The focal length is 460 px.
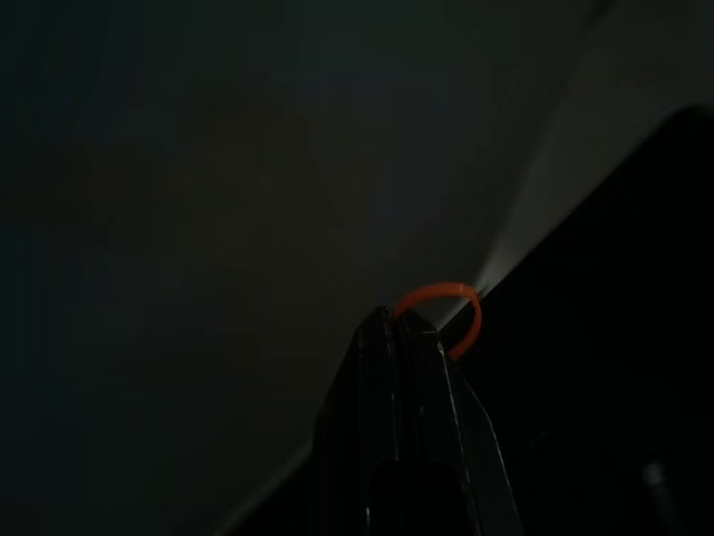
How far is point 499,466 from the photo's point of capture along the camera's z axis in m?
0.068

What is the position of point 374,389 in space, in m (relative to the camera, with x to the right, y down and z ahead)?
(0.002, 0.020, 0.075)

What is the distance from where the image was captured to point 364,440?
6.7 centimetres

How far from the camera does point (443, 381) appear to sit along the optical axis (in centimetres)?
8.0

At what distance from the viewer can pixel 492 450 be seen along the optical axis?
0.230 feet

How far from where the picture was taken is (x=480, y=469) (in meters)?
0.066

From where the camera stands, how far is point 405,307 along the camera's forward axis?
0.098m

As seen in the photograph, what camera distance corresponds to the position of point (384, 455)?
66 millimetres

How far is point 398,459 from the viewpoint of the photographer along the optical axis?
0.214 feet

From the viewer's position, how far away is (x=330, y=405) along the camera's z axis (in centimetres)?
7.4

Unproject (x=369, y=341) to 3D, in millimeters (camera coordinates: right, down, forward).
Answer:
(1, 14, 85)
